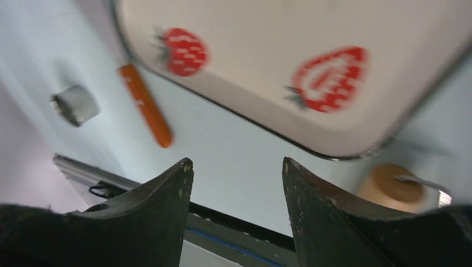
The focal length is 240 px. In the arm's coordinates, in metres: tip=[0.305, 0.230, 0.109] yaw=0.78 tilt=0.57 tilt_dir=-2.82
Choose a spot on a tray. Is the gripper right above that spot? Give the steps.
Tray: at (323, 68)
Going straight down, the gripper lands at: (287, 101)
Offset right in the image: about 0.025 m
Offset up in the image: about 0.036 m
Image right, in the arm's axes = (cos(yaw), sin(yaw)) = (cos(0.78), sin(0.78)) = (0.711, 0.703)
Image up, in the arm's axes = (-sin(yaw), cos(yaw)) = (-0.703, 0.711)
Move = offset right * image right + offset up * image up = 0.025 * (0.711, 0.703) + 0.036 * (-0.703, 0.711) = (-0.008, 0.043) m
New position = tip + move = (0.305, 0.230) + (-0.008, 0.043) = (0.297, 0.273) m
Distance to move = sqrt((-0.008)^2 + 0.043^2) = 0.044 m
Lined up (within 0.02 m)? 0.044 >= 0.02, so no
